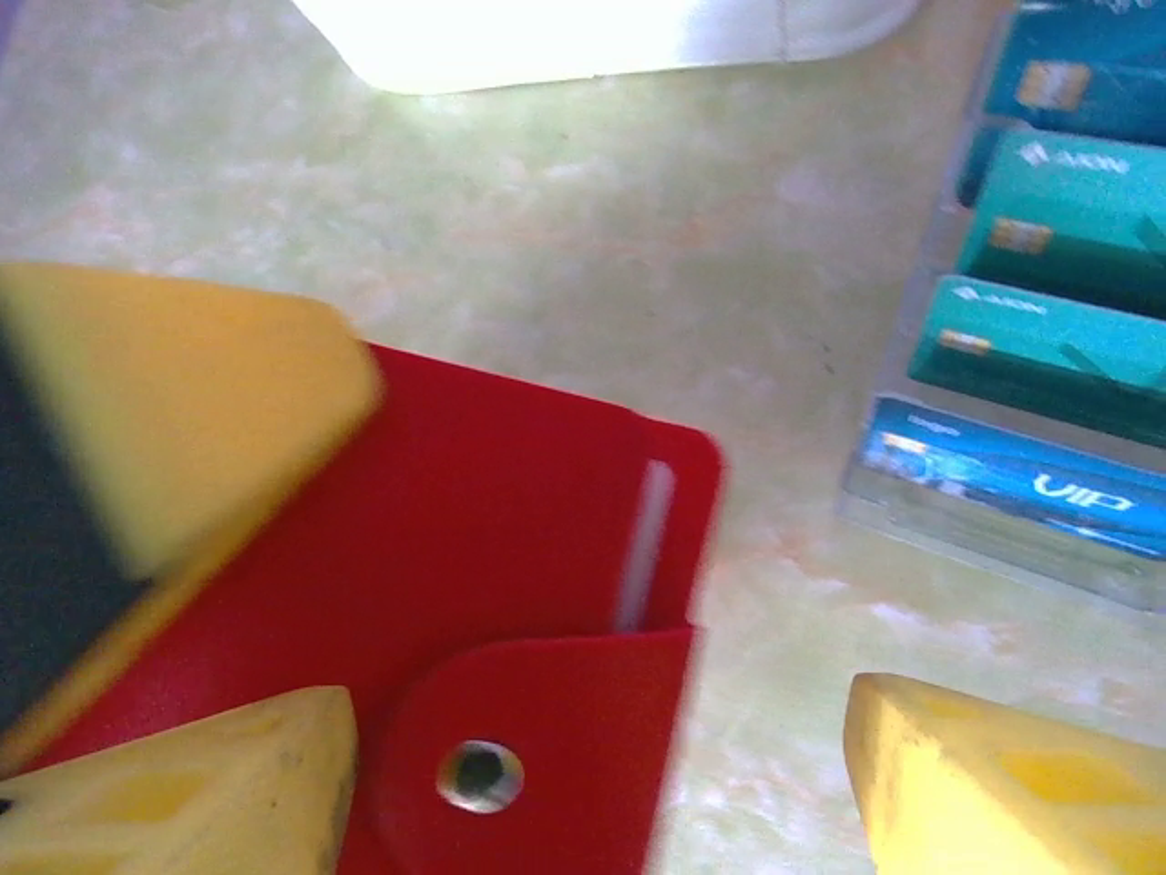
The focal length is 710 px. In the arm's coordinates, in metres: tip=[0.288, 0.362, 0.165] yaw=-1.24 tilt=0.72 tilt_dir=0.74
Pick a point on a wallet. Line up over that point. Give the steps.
Wallet: pixel (529, 529)
Going straight down, the gripper lands at: (609, 712)
Gap right in the image ≈ -0.008 m
Gap up in the image ≈ 0.025 m
Image right, in the arm's axes = (cos(yaw), sin(yaw)) = (cos(-1.24), sin(-1.24)) = (0.325, -0.946)
Image up, in the arm's axes = (-sin(yaw), cos(yaw)) = (0.946, 0.325)
Move = gap right × image right + gap up × image up = -0.008 × (0.325, -0.946) + 0.025 × (0.946, 0.325) = (0.021, 0.016) m
Goal = tip + move = (0.288, 0.362) + (0.021, 0.016) = (0.309, 0.378) m
Distance to move = √(0.021² + 0.016²) = 0.026 m
Lined up before moving (within 0.02 m)? 0.026 ≥ 0.02, so no
